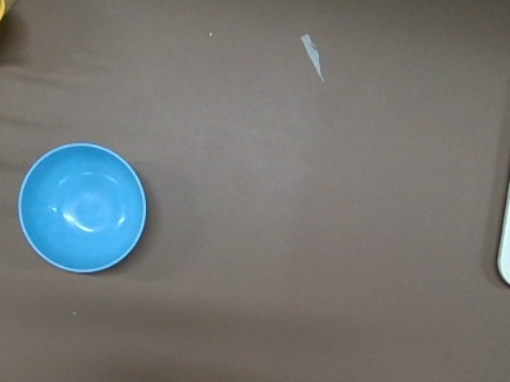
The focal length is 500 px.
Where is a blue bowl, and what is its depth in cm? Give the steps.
Pixel: (81, 205)
Endpoints: (81, 143), (81, 271)
Apparent span = 271 − 143 = 128 px
Physical span ≈ 13.6 cm
Distance from the camera = focal length × physical span / apparent span = 500 × 13.6 / 128 = 53.1 cm
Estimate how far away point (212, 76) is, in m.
0.558
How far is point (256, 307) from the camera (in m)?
0.580
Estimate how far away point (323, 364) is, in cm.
58.4
